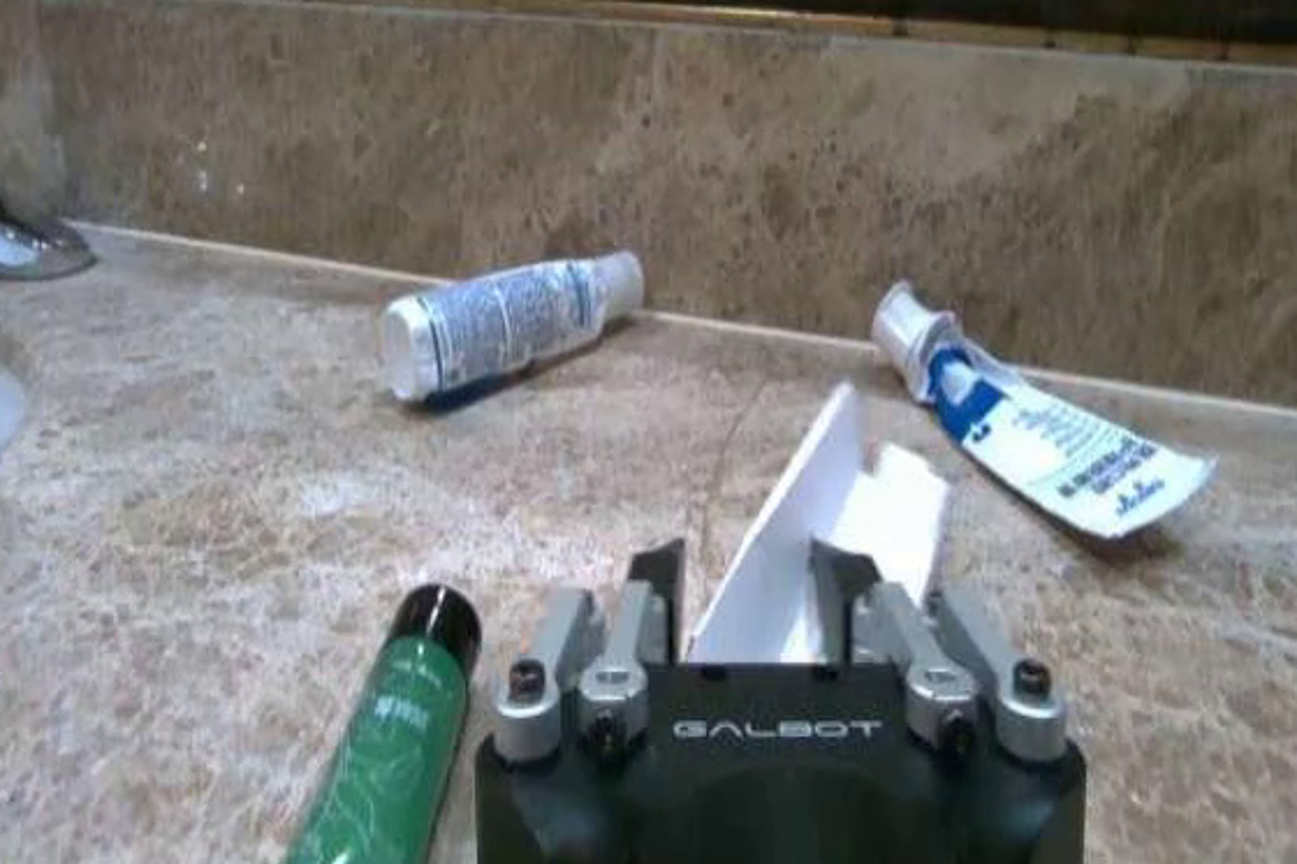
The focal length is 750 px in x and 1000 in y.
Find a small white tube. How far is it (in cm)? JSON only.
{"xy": [462, 332], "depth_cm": 33.2}
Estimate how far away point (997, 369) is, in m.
0.35
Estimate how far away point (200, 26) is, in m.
0.46
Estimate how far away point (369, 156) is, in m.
0.46
